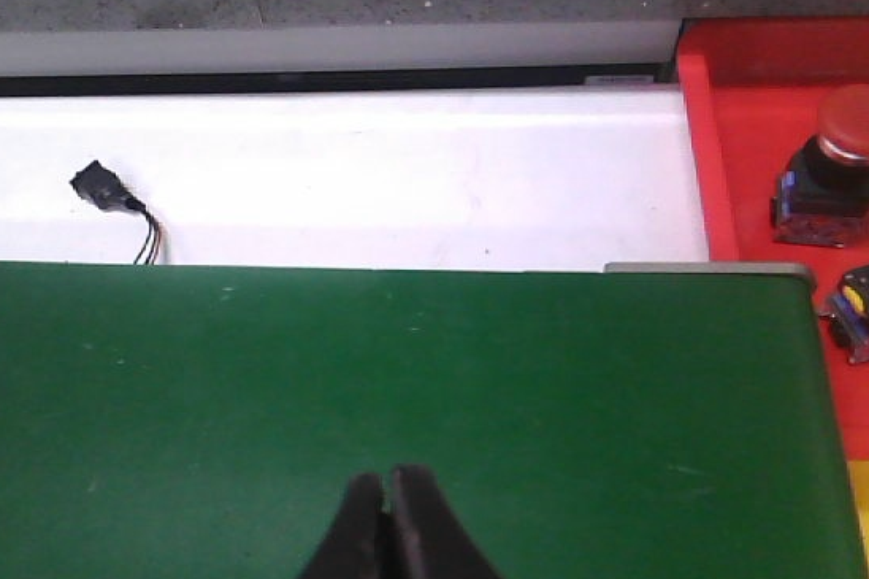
### How far left/right must the TCP travel to sit in line with the red tray @ 755,75?
20.0 cm right, approximately.

### Per the end effector's camera, does it need to go up or down to point at the red tray @ 755,75?
Move the hand up.

### How far must the end effector move forward until its tips are level with the red tray @ 755,75?
Approx. 33.8 cm.

